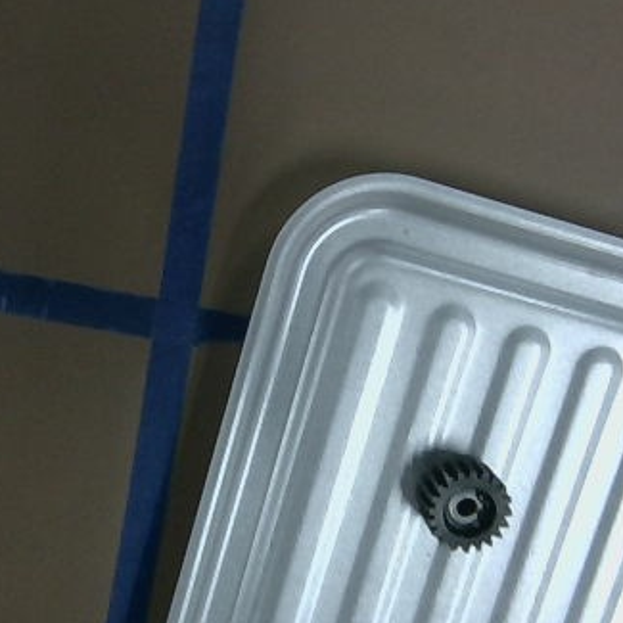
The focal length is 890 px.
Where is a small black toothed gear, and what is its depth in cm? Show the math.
Position in the image: (462, 501)
Opposite edges: (461, 455), (461, 549)
Apparent size = 549 − 455 = 94 px
Real size ≈ 2.3 cm
Distance = focal length × real size / apparent size = 890 × 2.3 / 94 = 21.8 cm
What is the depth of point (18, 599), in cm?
22.5
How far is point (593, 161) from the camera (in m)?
0.22
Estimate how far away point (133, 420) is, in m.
0.22
